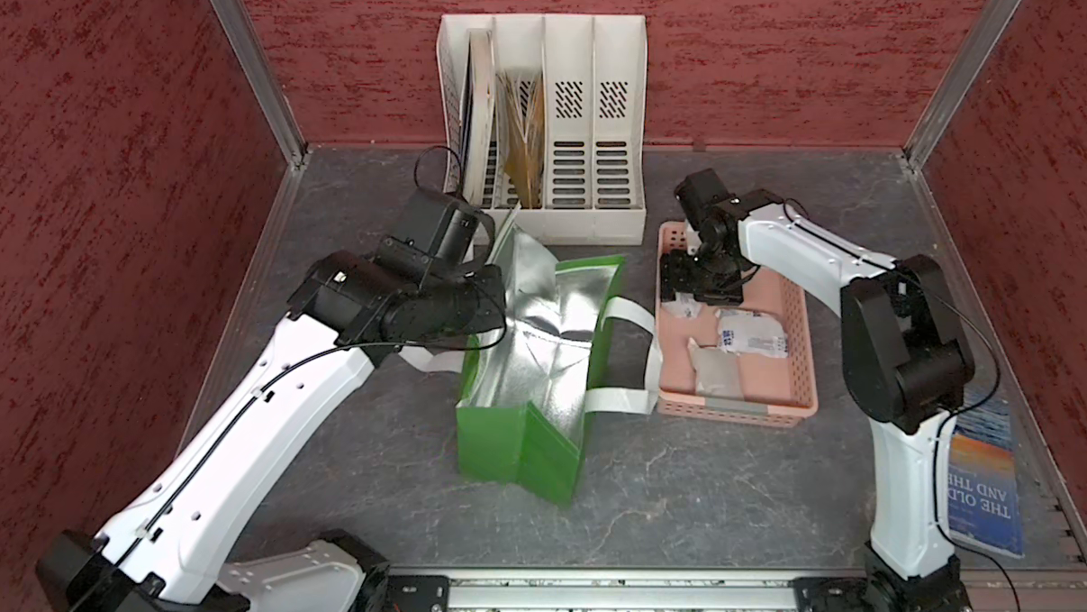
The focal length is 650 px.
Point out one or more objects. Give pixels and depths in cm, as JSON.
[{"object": "white folder in organizer", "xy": [480, 127], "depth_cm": 100.0}]
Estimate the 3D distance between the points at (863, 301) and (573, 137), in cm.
75.3
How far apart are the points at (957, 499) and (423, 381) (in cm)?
72.4
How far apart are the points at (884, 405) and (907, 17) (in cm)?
73.8
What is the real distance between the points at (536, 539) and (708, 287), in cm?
38.4
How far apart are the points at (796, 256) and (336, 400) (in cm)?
44.4
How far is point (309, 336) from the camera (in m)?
0.467
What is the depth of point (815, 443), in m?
0.886
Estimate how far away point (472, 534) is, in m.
0.813
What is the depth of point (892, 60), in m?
1.120
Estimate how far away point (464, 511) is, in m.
0.827
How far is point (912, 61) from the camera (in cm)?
112.1
